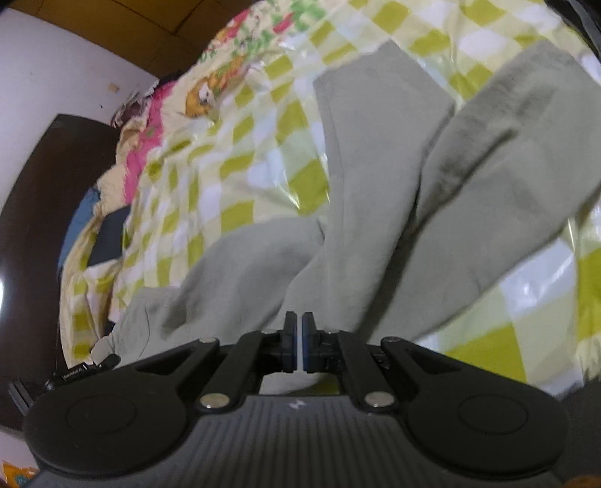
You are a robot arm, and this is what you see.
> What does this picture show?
A black gripper is held over a crumpled piece of cloth on a checked covering, with more fabrics and a dark panel off to the left.
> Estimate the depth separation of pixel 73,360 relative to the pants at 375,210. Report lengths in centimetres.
37.3 cm.
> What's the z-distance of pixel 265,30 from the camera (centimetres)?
60.6 cm.
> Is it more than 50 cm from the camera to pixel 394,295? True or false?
False.
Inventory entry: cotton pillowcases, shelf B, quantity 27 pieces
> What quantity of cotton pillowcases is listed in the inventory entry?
The entry lists 27 pieces.
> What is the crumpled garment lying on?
It is lying on a checked sheet or cover.
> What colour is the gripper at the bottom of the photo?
The gripper is black.
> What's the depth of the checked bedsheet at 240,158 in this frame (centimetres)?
40.3 cm.
